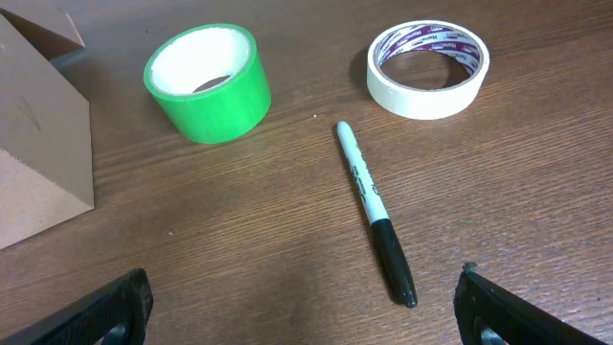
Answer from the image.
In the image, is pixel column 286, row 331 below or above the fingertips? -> below
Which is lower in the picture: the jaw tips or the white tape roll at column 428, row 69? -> the jaw tips
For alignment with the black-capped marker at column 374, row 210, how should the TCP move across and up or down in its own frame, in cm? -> right: 4.4 / down: 3.2
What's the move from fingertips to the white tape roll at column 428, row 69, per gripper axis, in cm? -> right: 10.6 / up: 4.0 / forward: 20.8
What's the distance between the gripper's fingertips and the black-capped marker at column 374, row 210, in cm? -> 11.0
